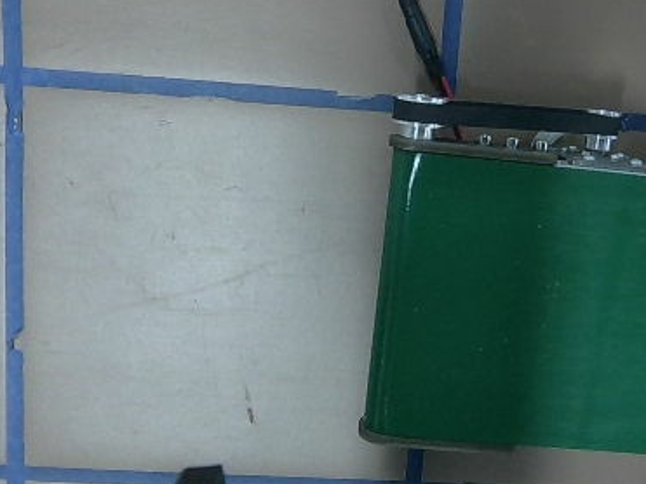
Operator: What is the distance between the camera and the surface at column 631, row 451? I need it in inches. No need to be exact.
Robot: That's 17 inches.
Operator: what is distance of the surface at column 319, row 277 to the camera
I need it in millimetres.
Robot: Its depth is about 478 millimetres.
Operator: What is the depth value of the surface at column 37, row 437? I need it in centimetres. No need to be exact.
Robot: Roughly 51 centimetres.
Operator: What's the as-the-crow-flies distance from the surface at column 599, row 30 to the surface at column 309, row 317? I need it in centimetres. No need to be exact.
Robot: It's about 24 centimetres.
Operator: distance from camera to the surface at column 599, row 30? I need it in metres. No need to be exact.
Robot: The surface at column 599, row 30 sits about 0.44 metres away.
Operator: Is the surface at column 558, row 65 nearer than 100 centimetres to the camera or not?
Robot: yes
